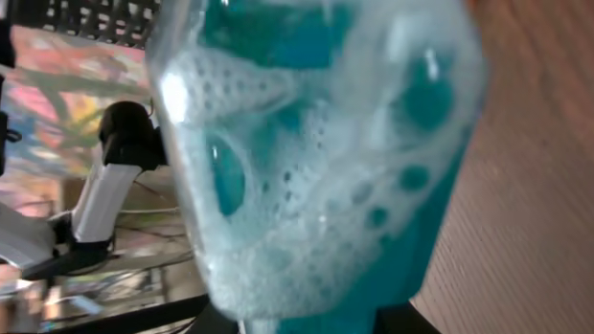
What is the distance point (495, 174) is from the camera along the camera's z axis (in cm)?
24.4

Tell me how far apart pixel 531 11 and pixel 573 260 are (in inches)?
7.25

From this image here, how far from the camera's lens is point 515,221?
0.762 feet

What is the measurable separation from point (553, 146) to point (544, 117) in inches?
0.89

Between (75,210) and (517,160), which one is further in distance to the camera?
(75,210)

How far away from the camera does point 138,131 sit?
0.439 metres

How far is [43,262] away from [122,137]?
273mm

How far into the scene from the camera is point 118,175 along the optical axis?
1.473ft

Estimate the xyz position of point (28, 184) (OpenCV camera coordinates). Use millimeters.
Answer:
(-1127, 72, 1283)

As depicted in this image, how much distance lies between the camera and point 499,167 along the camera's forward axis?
0.795ft

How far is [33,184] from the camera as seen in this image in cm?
129.1

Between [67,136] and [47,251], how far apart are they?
839 mm

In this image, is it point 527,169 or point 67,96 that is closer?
point 527,169

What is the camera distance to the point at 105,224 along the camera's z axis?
511mm

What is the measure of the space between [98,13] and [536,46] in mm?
456

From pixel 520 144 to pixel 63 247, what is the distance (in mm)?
644

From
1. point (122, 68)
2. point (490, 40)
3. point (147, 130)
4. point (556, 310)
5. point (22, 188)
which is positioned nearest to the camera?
point (556, 310)

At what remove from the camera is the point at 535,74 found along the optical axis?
0.755ft

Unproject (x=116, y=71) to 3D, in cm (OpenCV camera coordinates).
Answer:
(-59.5, -31.6, 101.2)

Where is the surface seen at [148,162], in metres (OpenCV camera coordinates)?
(-0.218, -0.007, 0.452)

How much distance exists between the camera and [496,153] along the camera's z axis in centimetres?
24.5

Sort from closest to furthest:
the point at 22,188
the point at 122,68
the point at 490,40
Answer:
the point at 490,40 → the point at 122,68 → the point at 22,188

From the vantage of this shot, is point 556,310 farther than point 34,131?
No
